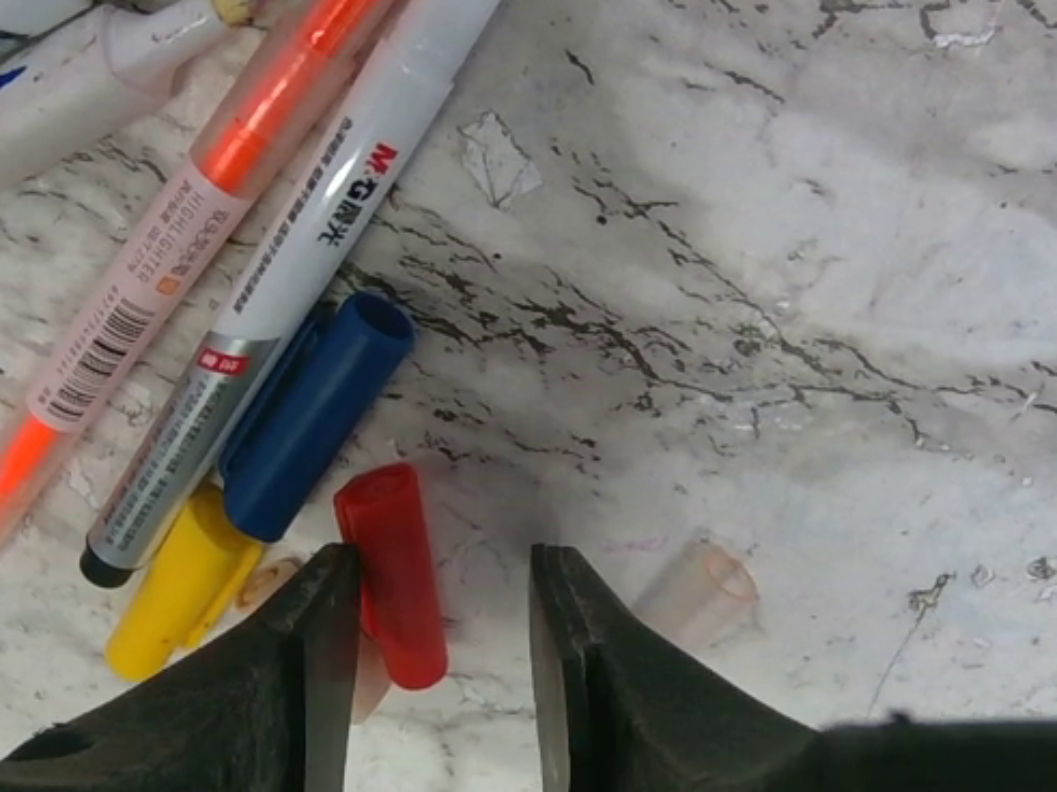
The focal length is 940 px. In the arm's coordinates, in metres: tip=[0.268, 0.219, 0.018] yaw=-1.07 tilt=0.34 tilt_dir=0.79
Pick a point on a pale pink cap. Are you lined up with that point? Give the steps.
Pale pink cap: pixel (696, 592)
Spot straight below the gripper: (450, 540)
Gap right in the picture ≈ 0.041 m
Gap up in the picture ≈ -0.009 m
Picture right, in the arm's axes = (cos(yaw), sin(yaw)) = (cos(-1.07), sin(-1.07)) = (0.480, -0.877)
Picture up, in the arm's axes = (-sin(yaw), cos(yaw)) = (0.877, 0.480)
Move = gap right · picture right + gap up · picture up = 0.041 · (0.480, -0.877) + (-0.009) · (0.877, 0.480) = (0.012, -0.040) m
Goal = tip + move = (0.268, 0.219) + (0.012, -0.040) = (0.280, 0.179) m
Length of the move = √(0.012² + (-0.040)²) = 0.042 m
Lined up (within 0.02 m)? 0.042 ≥ 0.02, so no
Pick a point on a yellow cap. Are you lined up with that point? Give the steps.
Yellow cap: pixel (177, 582)
Spot straight below the gripper: (450, 540)
Gap right in the picture ≈ -0.044 m
Gap up in the picture ≈ -0.003 m
Picture right, in the arm's axes = (cos(yaw), sin(yaw)) = (cos(-1.07), sin(-1.07)) = (0.480, -0.877)
Picture up, in the arm's axes = (-sin(yaw), cos(yaw)) = (0.877, 0.480)
Move = gap right · picture right + gap up · picture up = -0.044 · (0.480, -0.877) + (-0.003) · (0.877, 0.480) = (-0.024, 0.037) m
Goal = tip + move = (0.268, 0.219) + (-0.024, 0.037) = (0.244, 0.256) m
Length of the move = √((-0.024)² + 0.037²) = 0.044 m
Lined up (within 0.02 m)? 0.044 ≥ 0.02, so no
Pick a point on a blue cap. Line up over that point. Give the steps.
Blue cap: pixel (313, 414)
Spot straight below the gripper: (450, 540)
Gap right in the picture ≈ -0.018 m
Gap up in the picture ≈ 0.029 m
Picture right, in the arm's axes = (cos(yaw), sin(yaw)) = (cos(-1.07), sin(-1.07)) = (0.480, -0.877)
Picture up, in the arm's axes = (-sin(yaw), cos(yaw)) = (0.877, 0.480)
Move = gap right · picture right + gap up · picture up = -0.018 · (0.480, -0.877) + 0.029 · (0.877, 0.480) = (0.017, 0.030) m
Goal = tip + move = (0.268, 0.219) + (0.017, 0.030) = (0.285, 0.249) m
Length of the move = √(0.017² + 0.030²) = 0.034 m
Lined up before moving (within 0.02 m)? 0.034 ≥ 0.02, so no
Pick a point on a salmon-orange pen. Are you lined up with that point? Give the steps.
Salmon-orange pen: pixel (184, 227)
Spot straight below the gripper: (450, 540)
Gap right in the picture ≈ -0.032 m
Gap up in the picture ≈ 0.056 m
Picture right, in the arm's axes = (cos(yaw), sin(yaw)) = (cos(-1.07), sin(-1.07)) = (0.480, -0.877)
Picture up, in the arm's axes = (-sin(yaw), cos(yaw)) = (0.877, 0.480)
Move = gap right · picture right + gap up · picture up = -0.032 · (0.480, -0.877) + 0.056 · (0.877, 0.480) = (0.034, 0.055) m
Goal = tip + move = (0.268, 0.219) + (0.034, 0.055) = (0.302, 0.274) m
Length of the move = √(0.034² + 0.055²) = 0.065 m
Lined up (within 0.02 m)? 0.065 ≥ 0.02, so no
